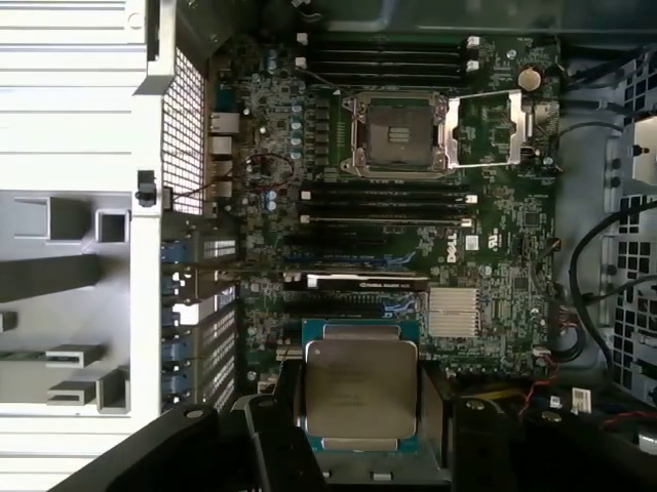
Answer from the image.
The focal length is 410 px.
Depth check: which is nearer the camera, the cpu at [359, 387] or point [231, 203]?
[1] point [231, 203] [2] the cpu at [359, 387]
[2] the cpu at [359, 387]
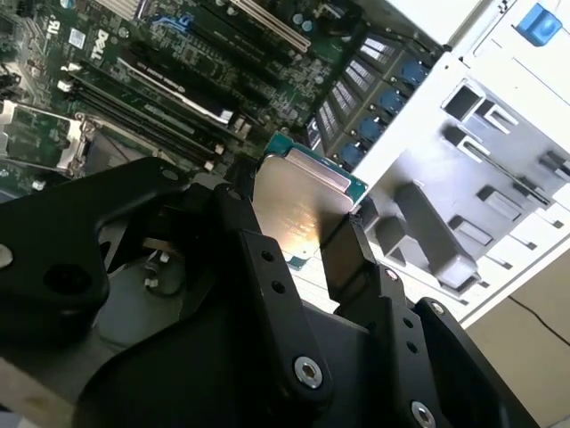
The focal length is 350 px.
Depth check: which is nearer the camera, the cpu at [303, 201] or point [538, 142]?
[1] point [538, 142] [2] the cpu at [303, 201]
[2] the cpu at [303, 201]
